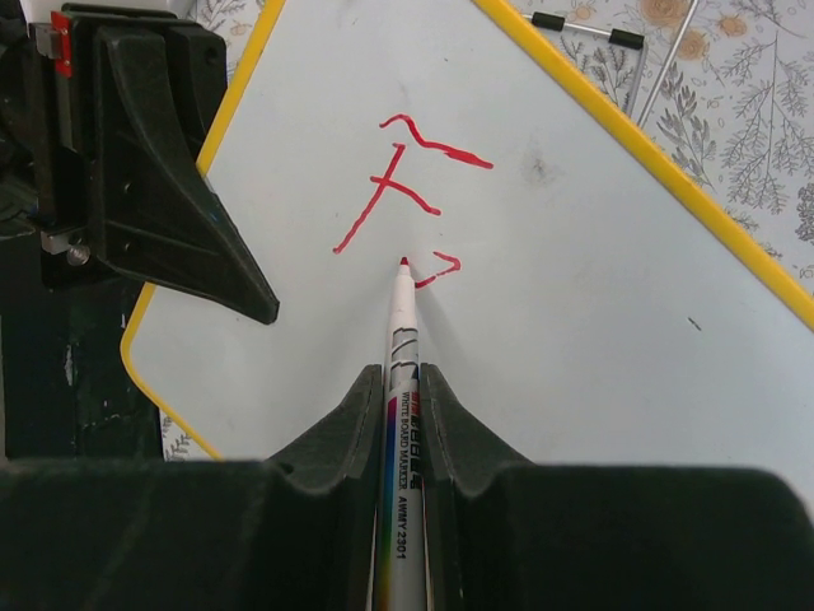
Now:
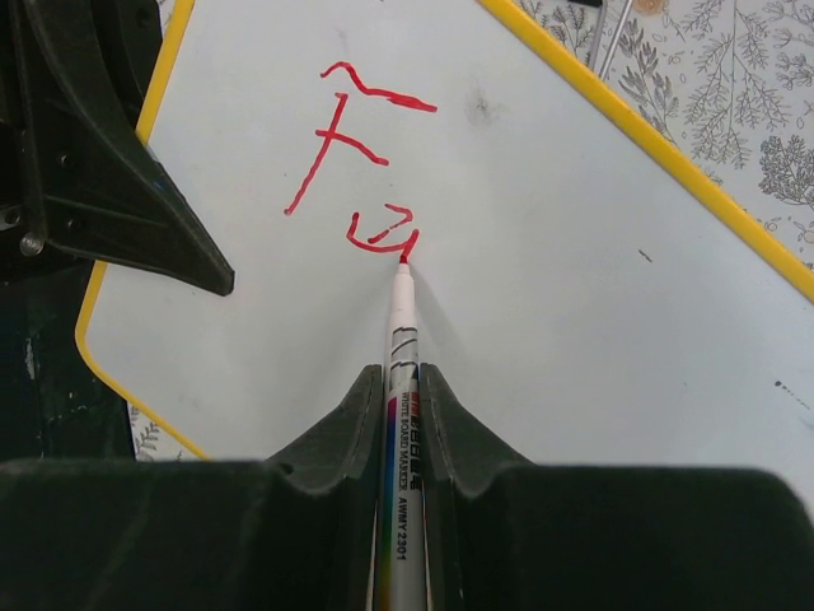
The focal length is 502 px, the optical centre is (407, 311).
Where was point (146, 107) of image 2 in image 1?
[208, 143]
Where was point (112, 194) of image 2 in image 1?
[171, 224]
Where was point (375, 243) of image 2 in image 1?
[421, 288]
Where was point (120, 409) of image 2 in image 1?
[152, 419]
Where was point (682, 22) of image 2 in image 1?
[722, 67]
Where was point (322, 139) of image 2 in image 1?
[376, 185]
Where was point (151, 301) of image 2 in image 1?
[197, 323]
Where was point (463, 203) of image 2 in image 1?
[512, 254]
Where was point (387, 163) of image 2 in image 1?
[439, 213]
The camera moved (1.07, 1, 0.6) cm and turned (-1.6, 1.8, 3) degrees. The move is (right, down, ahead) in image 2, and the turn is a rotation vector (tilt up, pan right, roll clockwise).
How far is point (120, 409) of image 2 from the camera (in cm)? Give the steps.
Match in image 1: (152, 419)
Lens distortion: small
Without the rotation = (152, 419) rotated by (1.6, -1.8, -3) degrees = (139, 420)
Shift in x = 139 - 120 = 19 px
Pixels from centre = 139 - 407 = -268 px
Depth = (focal length * move right - pixels from centre * move ahead) / shift = (502 * 1.07 - (-268) * 0.6) / 19 = (537.14 - (-160.8)) / 19 = 697.94 / 19 = 36.7 cm
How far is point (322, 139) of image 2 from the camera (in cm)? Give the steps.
Match in image 1: (376, 185)
Lens distortion: small
Without the rotation = (376, 185) rotated by (1.6, -1.8, -3) degrees = (353, 172)
Shift in y = 172 - 139 = 33 px
Pixels from centre = 172 - 311 = -139 px
Depth = (focal length * move down - pixels from centre * move ahead) / shift = (502 * 1 - (-139) * 0.6) / 33 = (502 - (-83.4)) / 33 = 585.4 / 33 = 17.7 cm
